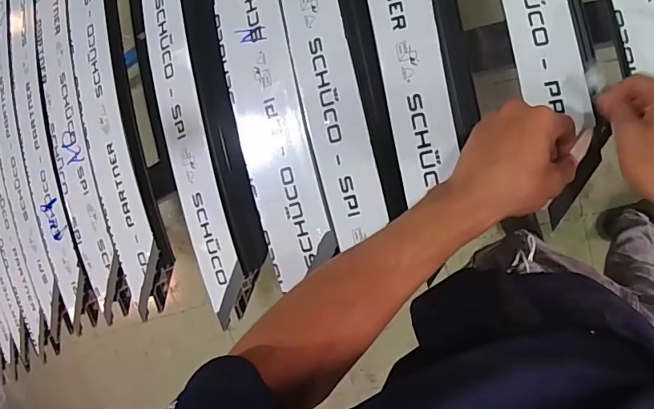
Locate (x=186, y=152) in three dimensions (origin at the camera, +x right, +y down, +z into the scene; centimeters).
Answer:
(-17.5, -6.7, 58.8)

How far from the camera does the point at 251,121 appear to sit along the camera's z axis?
1.798 ft

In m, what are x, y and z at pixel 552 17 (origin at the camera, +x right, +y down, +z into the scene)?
(0.198, -0.187, 0.414)

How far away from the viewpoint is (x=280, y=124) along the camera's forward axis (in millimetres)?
531

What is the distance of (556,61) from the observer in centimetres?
41.8

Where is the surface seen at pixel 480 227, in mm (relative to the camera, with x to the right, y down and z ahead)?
(115, 16, 357)

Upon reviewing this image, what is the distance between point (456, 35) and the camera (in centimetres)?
49.4

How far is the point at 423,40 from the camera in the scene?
0.465 metres

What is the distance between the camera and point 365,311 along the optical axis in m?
0.360

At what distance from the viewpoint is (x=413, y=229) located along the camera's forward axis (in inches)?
14.57

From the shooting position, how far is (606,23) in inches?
17.29

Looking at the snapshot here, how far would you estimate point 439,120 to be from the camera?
1.543ft
